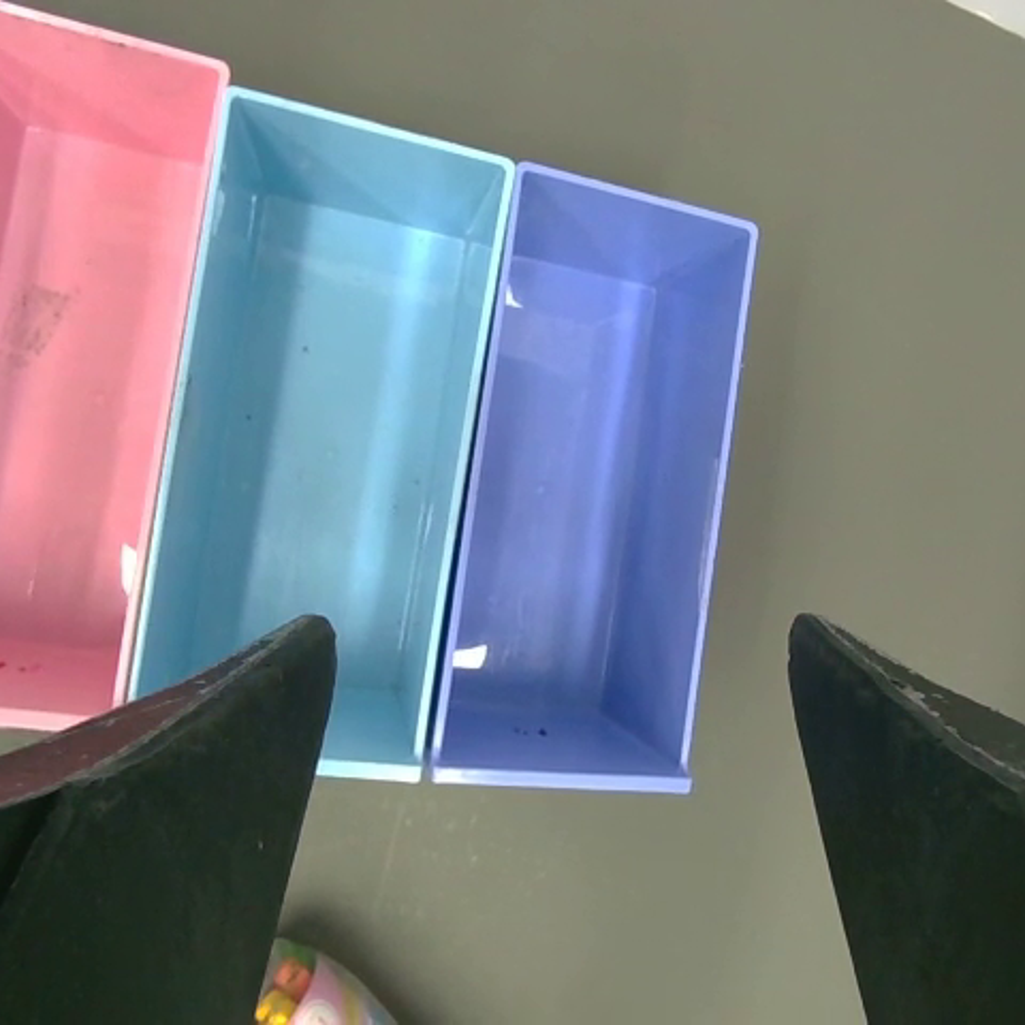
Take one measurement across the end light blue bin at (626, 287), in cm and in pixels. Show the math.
Physical span: about 16.8 cm
Edge pixels: (559, 786), (630, 192)
Apparent span = sqrt((630 - 559)^2 + (786 - 192)^2) = 598 px
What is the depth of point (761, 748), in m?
0.329
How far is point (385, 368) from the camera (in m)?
0.285
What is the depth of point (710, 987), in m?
0.324
